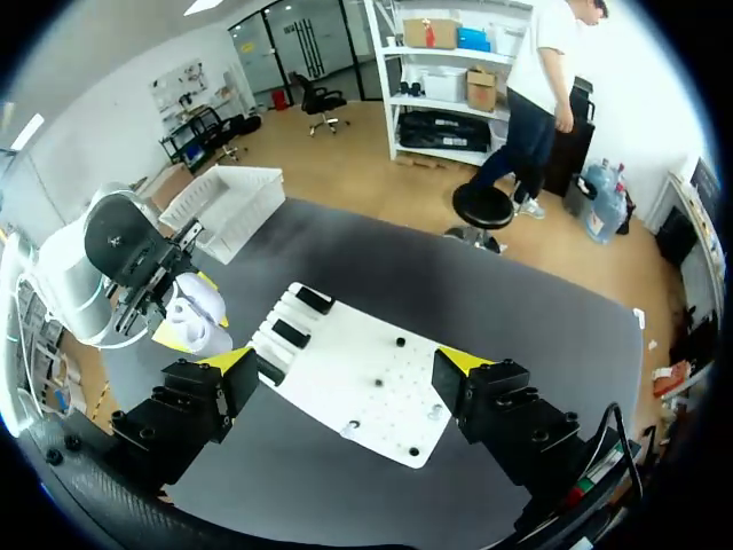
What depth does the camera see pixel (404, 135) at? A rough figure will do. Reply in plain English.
Pixel (404, 135) is at a depth of 1.72 m.
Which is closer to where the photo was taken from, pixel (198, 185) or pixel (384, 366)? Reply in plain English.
The nearer to the camera, of pixel (198, 185) and pixel (384, 366), is pixel (384, 366).
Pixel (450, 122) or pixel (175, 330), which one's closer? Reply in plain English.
Checking pixel (175, 330) against pixel (450, 122), the one with less depth is pixel (175, 330).
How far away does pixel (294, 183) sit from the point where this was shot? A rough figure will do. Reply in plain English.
Pixel (294, 183) is at a depth of 2.00 m.
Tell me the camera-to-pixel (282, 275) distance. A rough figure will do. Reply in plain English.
From the lens, pixel (282, 275) is about 0.42 m away.
